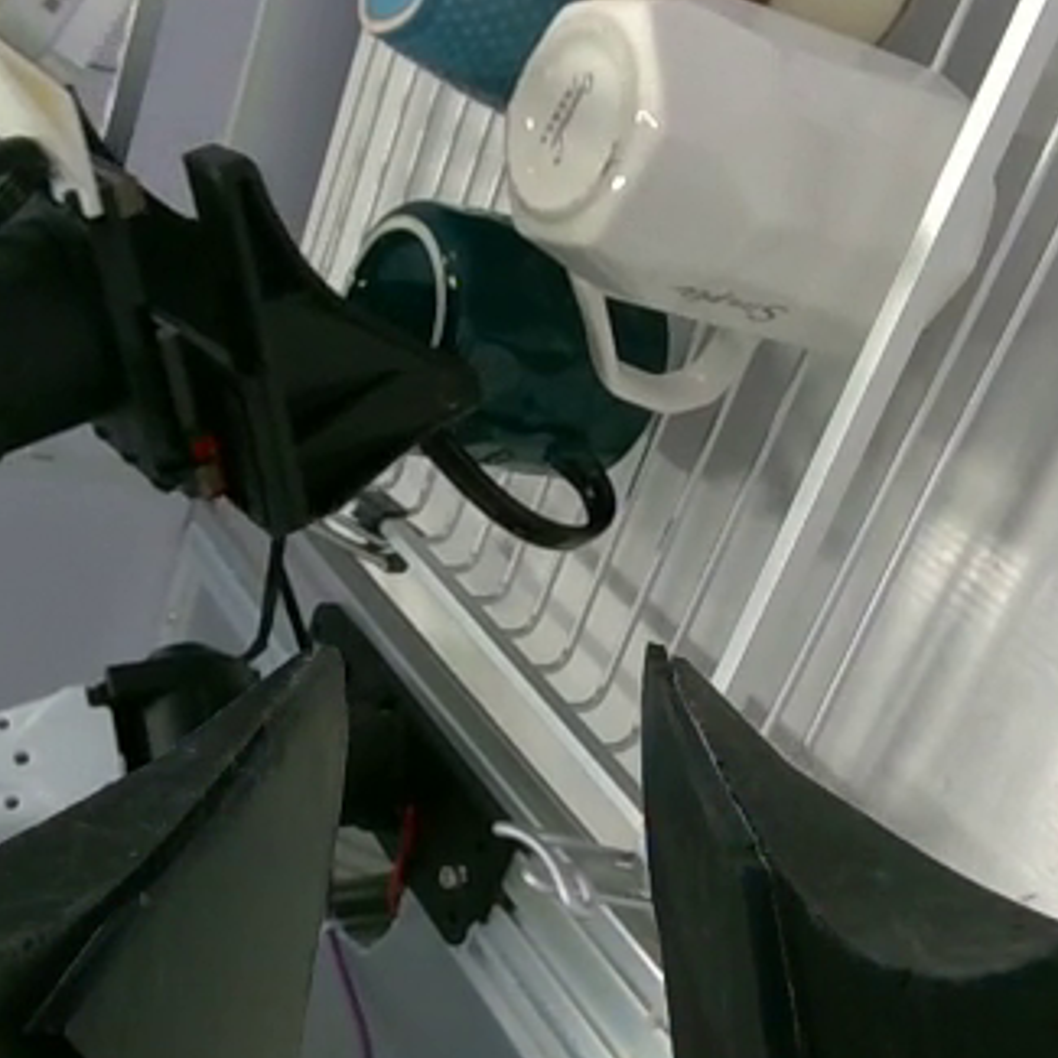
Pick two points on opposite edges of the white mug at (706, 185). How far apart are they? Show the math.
Actual size ≈ 11.5 cm
Endpoints: (623, 395), (776, 14)
Apparent size = √((776 − 623)² + (395 − 14)²) = 411 px
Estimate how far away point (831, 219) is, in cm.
30.4
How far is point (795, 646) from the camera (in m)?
0.44
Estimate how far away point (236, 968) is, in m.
0.10
